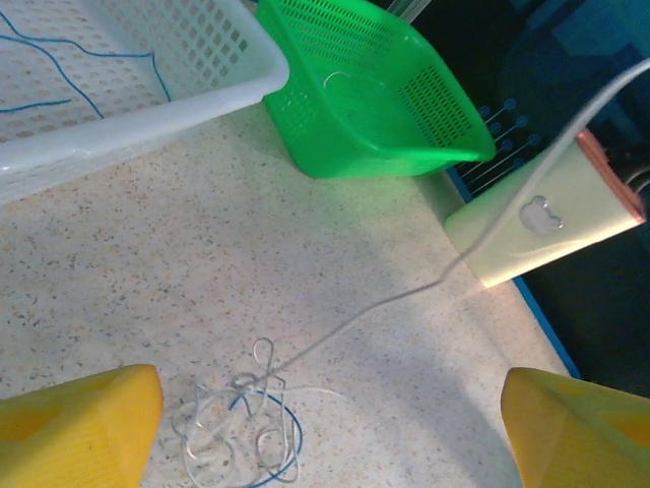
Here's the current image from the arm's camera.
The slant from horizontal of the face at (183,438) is 0°.
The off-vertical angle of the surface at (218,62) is 14°.
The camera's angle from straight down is 49°.
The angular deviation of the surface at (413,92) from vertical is 8°.
